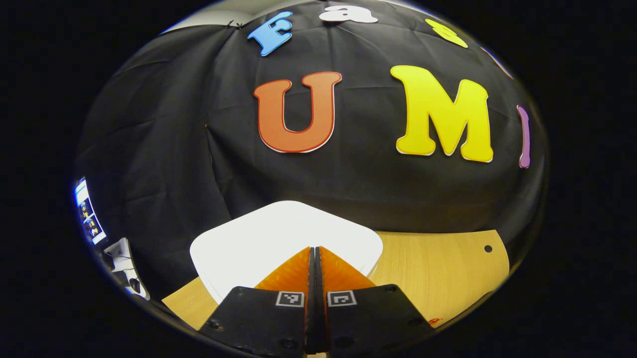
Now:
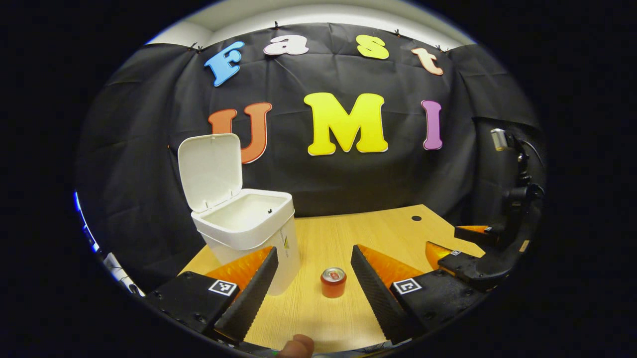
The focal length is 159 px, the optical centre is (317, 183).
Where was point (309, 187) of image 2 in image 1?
[389, 196]
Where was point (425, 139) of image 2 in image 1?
[521, 154]
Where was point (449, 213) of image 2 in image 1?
[508, 244]
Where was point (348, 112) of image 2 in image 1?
[452, 99]
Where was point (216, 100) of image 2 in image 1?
[263, 71]
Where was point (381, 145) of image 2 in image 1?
[487, 153]
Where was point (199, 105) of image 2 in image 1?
[243, 77]
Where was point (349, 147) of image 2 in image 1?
[452, 150]
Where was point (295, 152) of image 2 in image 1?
[376, 145]
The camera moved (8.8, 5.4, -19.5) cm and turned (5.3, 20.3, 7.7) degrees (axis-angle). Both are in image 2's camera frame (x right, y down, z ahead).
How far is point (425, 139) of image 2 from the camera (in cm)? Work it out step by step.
Match in image 1: (521, 154)
Lens distortion: too large to triangulate
Depth by eye: about 61.8 cm
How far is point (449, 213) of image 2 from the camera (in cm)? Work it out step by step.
Match in image 1: (508, 244)
Lens distortion: too large to triangulate
Depth by eye: about 71.5 cm
